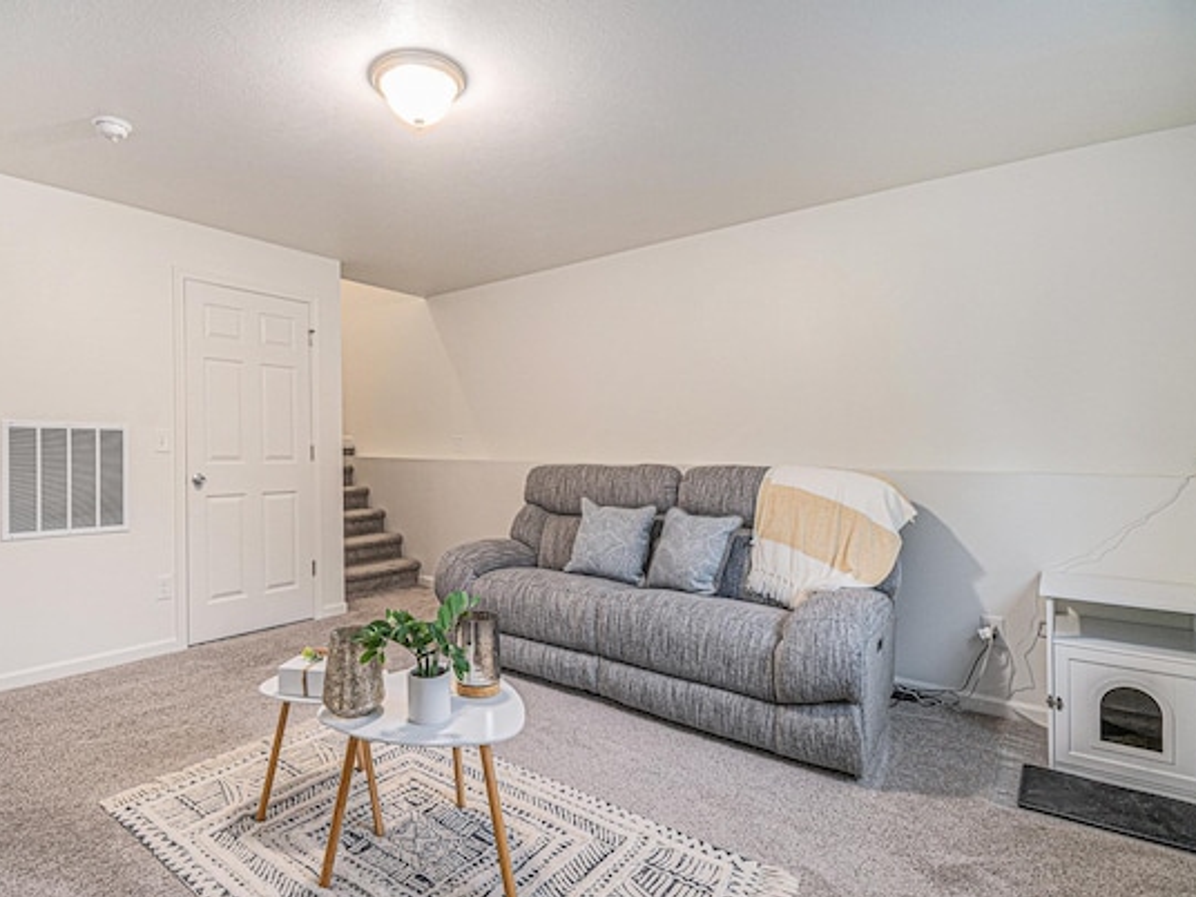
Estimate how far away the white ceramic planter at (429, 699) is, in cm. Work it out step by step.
Edge pixels: (429, 676), (429, 727)
True span ≈ 12.5 cm
Span in pixels = 727 − 676 = 51 px
Focal length ≈ 670 px
Distance = focal length × true span ÷ span in pixels = 670 × 12.5 ÷ 51 = 164.2 cm
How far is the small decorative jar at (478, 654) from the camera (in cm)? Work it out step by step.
Edge pixels: (478, 610), (478, 698)
True span ≈ 23.7 cm
Span in pixels = 698 − 610 = 88 px
Distance = focal length × true span ÷ span in pixels = 670 × 23.7 ÷ 88 = 180.4 cm
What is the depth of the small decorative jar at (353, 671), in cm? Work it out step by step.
Edge pixels: (359, 625), (350, 719)
True span ≈ 23.5 cm
Span in pixels = √((359 − 350)² + (719 − 625)²) = 94 px
Distance = focal length × true span ÷ span in pixels = 670 × 23.5 ÷ 94 = 167.5 cm
